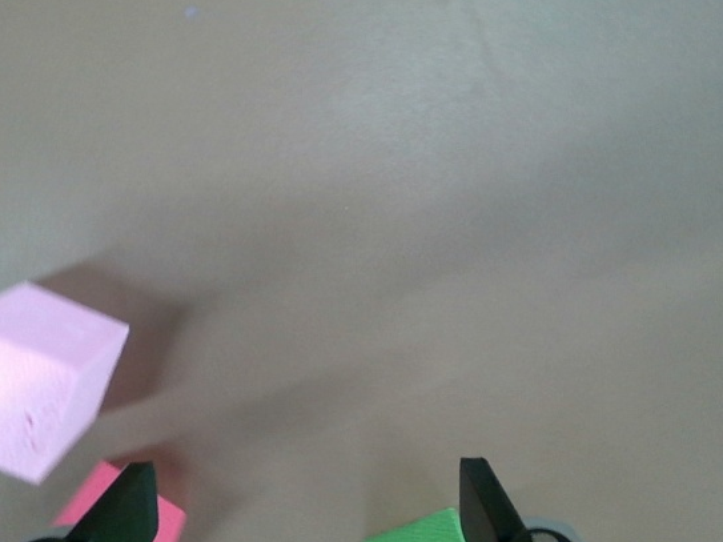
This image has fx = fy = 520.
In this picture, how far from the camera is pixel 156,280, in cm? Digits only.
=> 27
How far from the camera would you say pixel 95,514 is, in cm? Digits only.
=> 11
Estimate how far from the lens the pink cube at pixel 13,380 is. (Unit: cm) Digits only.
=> 22
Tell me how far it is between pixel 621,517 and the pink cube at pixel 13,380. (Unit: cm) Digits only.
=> 35
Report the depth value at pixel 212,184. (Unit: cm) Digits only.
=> 27
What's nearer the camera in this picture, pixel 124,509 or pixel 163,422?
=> pixel 124,509
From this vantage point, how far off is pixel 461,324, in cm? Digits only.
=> 29
